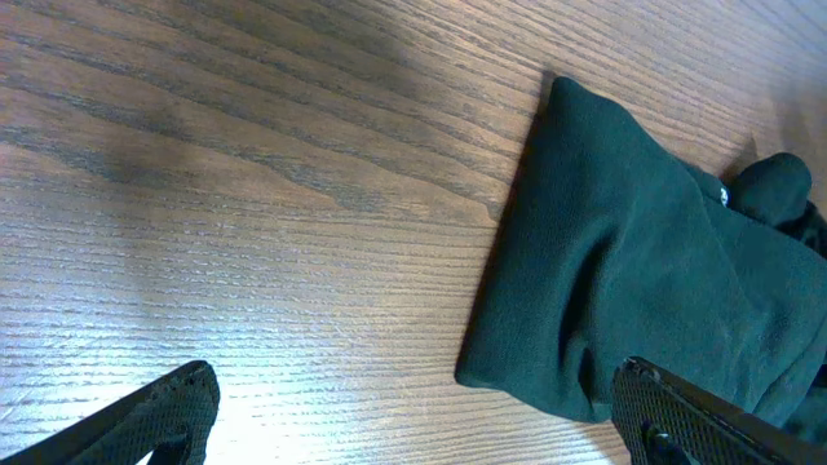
1. Which way, and how far, should the hand shift sideways to be centered on the fabric at column 638, row 270?
right 13.1 cm
2. How far does the hand have to reach forward to get level with the fabric at column 638, row 270?
~14.0 cm
